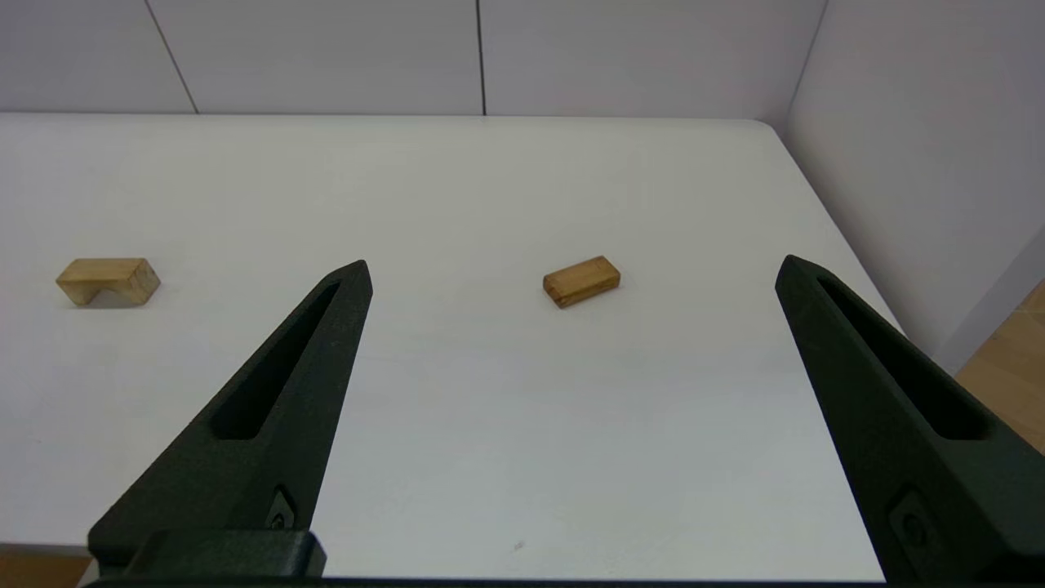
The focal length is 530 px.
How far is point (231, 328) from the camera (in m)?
0.426
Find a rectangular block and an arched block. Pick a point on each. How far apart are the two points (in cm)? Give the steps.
Rectangular block: pixel (581, 280), depth ≈ 43.9 cm
Arched block: pixel (107, 280), depth ≈ 42.2 cm
Gap in the image plane ≈ 38.4 cm
Depth gap = 43.9 - 42.2 = 1.7 cm
Straight-line distance = √(gap in the image plane² + depth gap²) = √(38.4² + 1.7²) = 38.4 cm
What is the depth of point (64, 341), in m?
0.417
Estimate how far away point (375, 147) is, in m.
0.659
